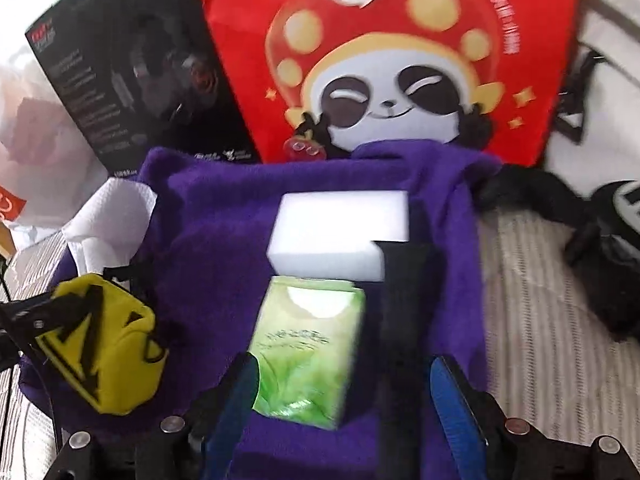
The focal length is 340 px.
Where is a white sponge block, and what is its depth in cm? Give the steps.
Location: (338, 235)
Edges: (270, 236), (408, 236)
Apparent span = 408 - 270 = 138 px
Actual span: about 8.2 cm
Depth = focal length * actual span / apparent span = 340 * 8.2 / 138 = 20.2 cm
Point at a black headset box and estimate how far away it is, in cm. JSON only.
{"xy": [131, 67], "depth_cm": 19.7}
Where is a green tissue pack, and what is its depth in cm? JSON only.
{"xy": [308, 344], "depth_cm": 16.3}
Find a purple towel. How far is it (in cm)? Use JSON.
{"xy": [208, 241], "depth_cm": 24.5}
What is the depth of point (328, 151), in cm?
24.0
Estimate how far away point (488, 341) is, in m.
0.180
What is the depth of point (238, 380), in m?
0.096
